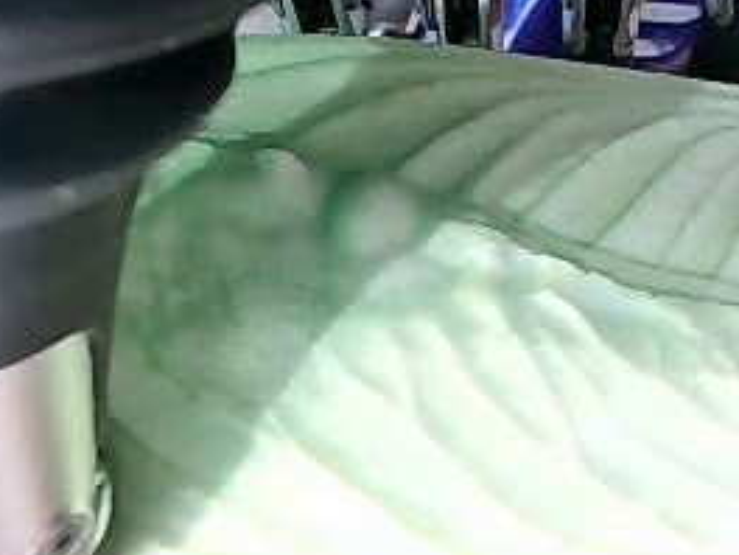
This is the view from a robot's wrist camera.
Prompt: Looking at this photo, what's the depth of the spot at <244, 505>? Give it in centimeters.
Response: 10.9 cm.

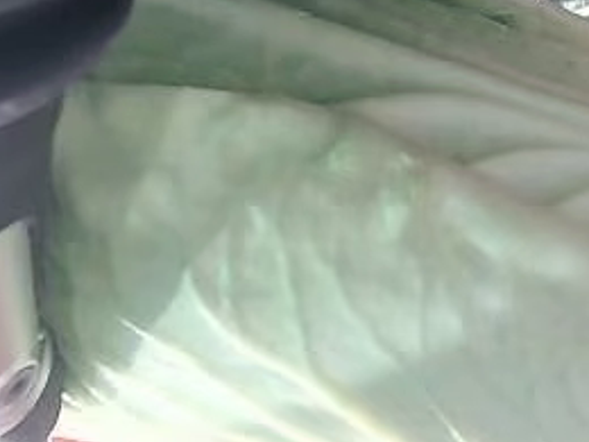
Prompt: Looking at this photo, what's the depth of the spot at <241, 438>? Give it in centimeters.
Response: 11.4 cm.

